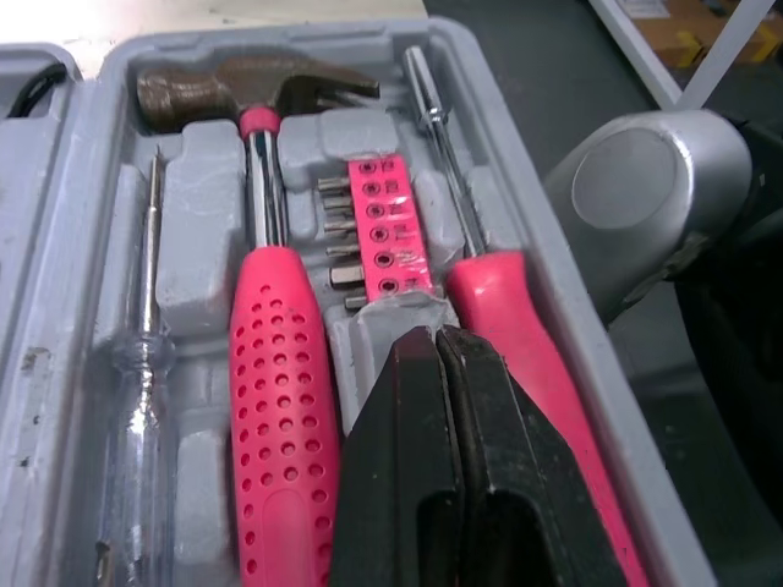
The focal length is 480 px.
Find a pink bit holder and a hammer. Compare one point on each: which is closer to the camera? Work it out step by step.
Pink bit holder: pixel (373, 220), depth ≈ 12.5 cm
Hammer: pixel (246, 86), depth ≈ 14.9 cm
Compare the depths: 12.5 < 14.9
Answer: pink bit holder
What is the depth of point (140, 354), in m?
0.107
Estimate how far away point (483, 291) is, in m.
0.113
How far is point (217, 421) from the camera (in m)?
0.104
